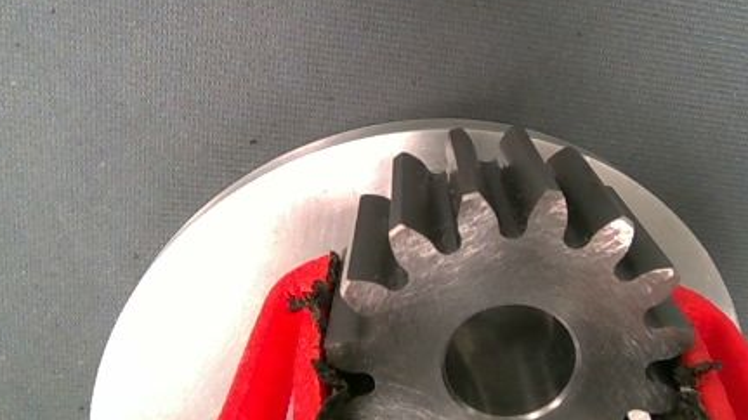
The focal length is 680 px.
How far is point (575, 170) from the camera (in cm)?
8.7
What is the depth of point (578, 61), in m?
0.129
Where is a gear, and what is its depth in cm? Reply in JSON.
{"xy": [507, 316], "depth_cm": 8.2}
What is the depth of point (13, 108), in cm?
11.8
